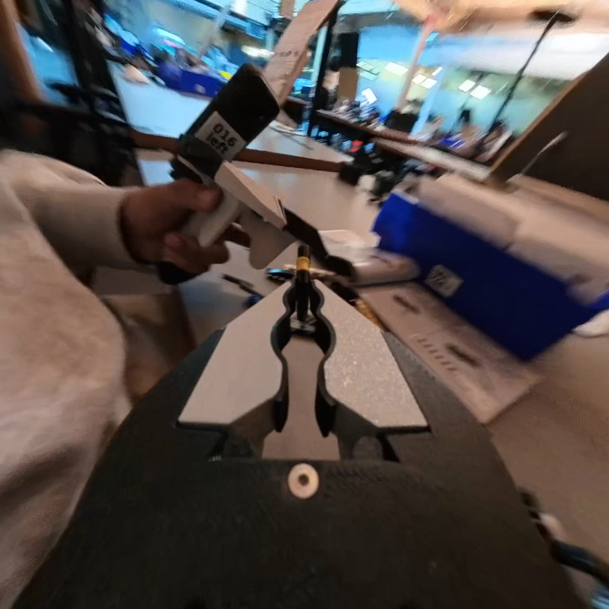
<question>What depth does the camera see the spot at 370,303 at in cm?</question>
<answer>31.3 cm</answer>
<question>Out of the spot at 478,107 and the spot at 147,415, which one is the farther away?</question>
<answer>The spot at 478,107</answer>
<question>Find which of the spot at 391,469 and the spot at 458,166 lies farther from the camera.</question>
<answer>The spot at 458,166</answer>
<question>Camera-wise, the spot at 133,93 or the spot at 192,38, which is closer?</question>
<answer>The spot at 133,93</answer>
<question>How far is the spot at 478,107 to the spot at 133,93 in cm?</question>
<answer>600.9 cm</answer>
